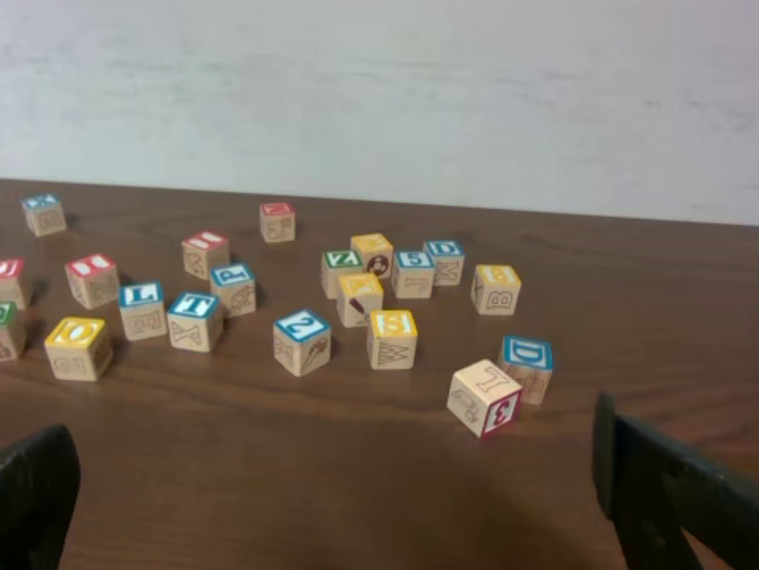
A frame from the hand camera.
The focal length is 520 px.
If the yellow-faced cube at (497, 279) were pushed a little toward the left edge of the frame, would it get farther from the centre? no
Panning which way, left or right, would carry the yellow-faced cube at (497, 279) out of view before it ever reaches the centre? left
